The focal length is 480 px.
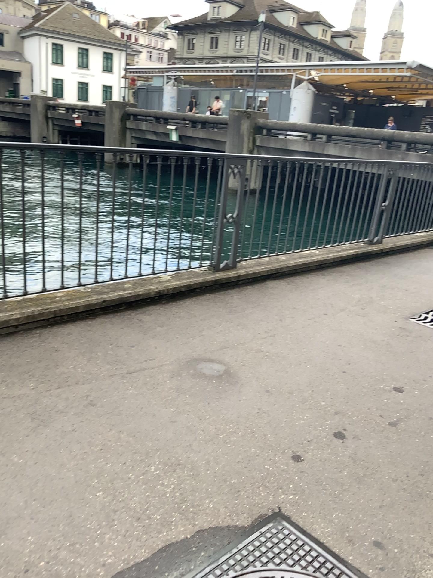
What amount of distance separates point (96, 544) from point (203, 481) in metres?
0.48

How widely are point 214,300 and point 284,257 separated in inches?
48.1

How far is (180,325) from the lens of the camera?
337 centimetres

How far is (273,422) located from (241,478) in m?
0.46

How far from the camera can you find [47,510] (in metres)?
1.71

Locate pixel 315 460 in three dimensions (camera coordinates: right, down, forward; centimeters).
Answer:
(44, 78, 211)

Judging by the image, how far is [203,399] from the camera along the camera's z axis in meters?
2.50

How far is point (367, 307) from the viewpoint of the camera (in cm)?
411

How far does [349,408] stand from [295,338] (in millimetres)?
872

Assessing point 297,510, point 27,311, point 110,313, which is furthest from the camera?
point 110,313

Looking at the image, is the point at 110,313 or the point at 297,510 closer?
the point at 297,510

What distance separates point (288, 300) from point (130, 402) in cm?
201

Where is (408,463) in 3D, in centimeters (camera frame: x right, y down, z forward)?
(85, 80, 213)

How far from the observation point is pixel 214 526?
1.71m

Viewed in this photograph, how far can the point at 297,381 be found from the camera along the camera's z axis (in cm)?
278

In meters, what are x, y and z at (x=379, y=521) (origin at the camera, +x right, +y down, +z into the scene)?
(0.61, 0.89, 1.79)

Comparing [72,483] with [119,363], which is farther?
[119,363]

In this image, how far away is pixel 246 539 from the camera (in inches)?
65.6

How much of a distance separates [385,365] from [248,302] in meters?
1.24

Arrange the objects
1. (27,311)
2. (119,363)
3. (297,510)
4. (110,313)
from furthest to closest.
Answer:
(110,313)
(27,311)
(119,363)
(297,510)

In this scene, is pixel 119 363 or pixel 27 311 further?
pixel 27 311

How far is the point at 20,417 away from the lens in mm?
2189

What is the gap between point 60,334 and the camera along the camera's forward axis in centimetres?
305
